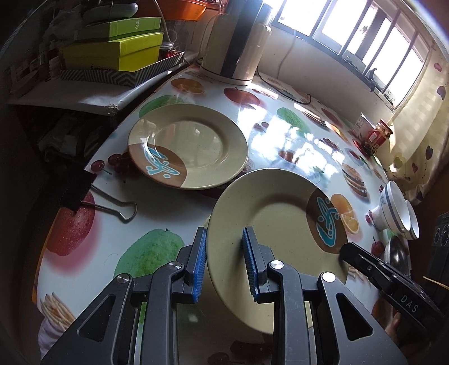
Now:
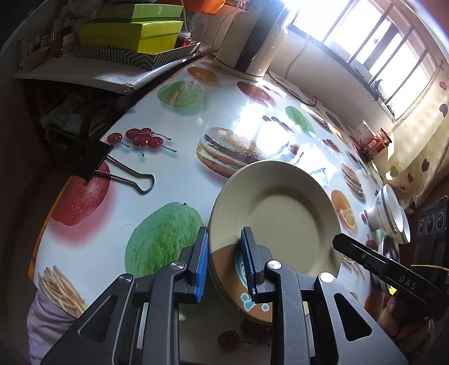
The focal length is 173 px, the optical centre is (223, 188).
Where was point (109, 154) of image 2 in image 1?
[93, 184]
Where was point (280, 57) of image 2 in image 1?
[269, 56]
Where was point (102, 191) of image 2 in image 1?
[88, 221]
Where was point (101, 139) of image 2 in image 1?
[85, 168]
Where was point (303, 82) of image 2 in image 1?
[296, 80]
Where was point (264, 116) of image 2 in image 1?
[254, 123]
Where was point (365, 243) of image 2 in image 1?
[371, 247]
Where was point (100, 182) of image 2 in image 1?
[86, 212]
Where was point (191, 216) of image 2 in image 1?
[174, 242]
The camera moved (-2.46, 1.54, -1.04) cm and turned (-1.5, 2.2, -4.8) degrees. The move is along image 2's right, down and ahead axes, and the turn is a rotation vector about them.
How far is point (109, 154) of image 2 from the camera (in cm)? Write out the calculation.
In image 1: (93, 184)
Lens distortion: too large to triangulate
Estimated depth: about 15.5 cm
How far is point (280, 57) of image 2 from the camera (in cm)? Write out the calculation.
In image 1: (269, 56)
Lens distortion: too large to triangulate
Estimated depth: about 49.2 cm
